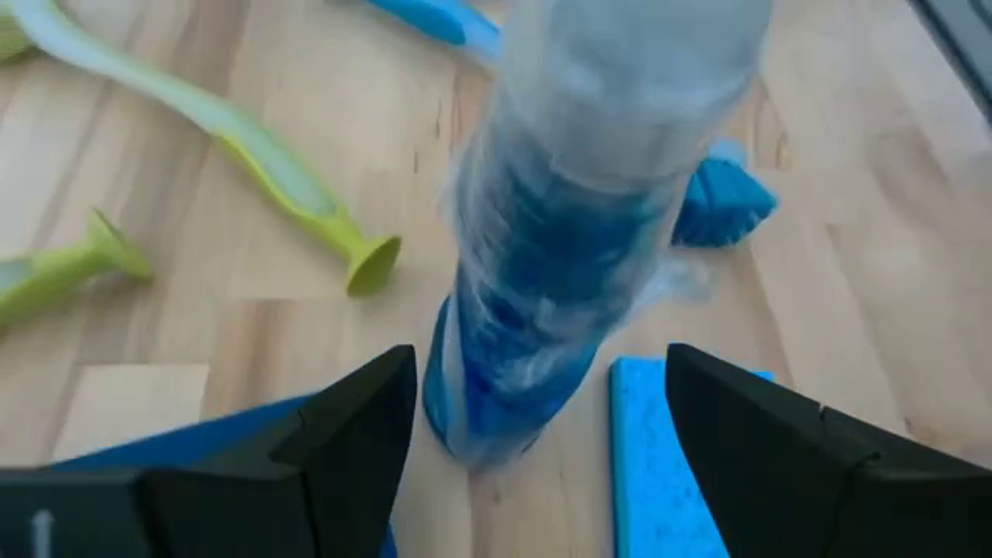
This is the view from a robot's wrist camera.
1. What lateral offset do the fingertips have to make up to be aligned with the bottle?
right: 0.4 centimetres
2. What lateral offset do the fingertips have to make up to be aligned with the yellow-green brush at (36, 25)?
left: 20.9 centimetres
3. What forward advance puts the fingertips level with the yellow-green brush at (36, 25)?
14.2 centimetres
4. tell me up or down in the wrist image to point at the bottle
up
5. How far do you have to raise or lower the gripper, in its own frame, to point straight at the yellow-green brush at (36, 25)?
up: 8.6 centimetres
